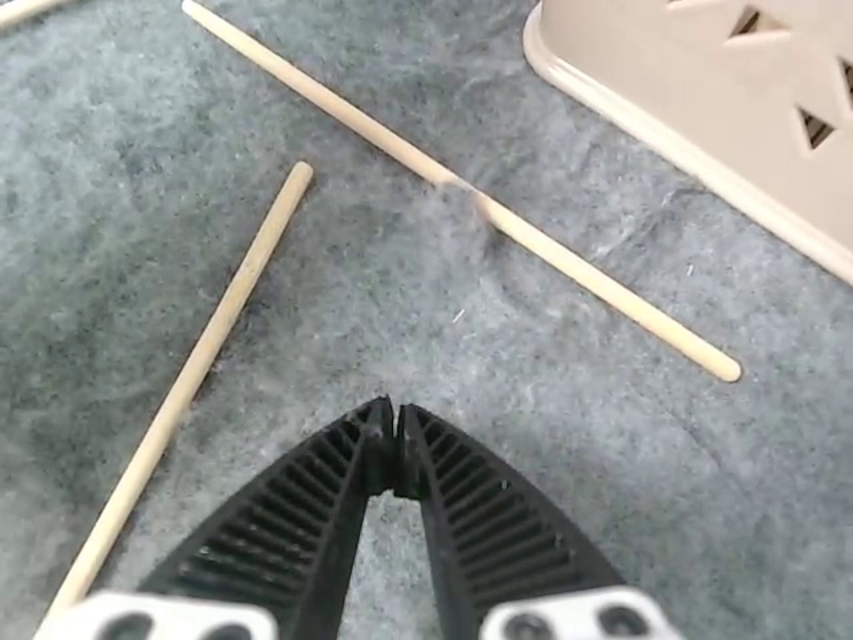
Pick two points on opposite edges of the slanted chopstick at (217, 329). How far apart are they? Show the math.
Real span ~ 12.9 cm
Endpoints: (60, 613), (308, 166)
Span in the image = sqrt((308 - 60)**2 + (613 - 166)**2) = 511 px
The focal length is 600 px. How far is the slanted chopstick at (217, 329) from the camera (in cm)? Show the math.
Distance = focal length * real span / span in the image = 600 * 12.9 / 511 = 15.1 cm
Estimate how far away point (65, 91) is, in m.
0.185
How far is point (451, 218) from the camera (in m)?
0.169
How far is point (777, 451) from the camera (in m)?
0.150
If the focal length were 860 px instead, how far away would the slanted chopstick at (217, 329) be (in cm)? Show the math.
Distance = focal length * real span / span in the image = 860 * 12.9 / 511 = 21.7 cm
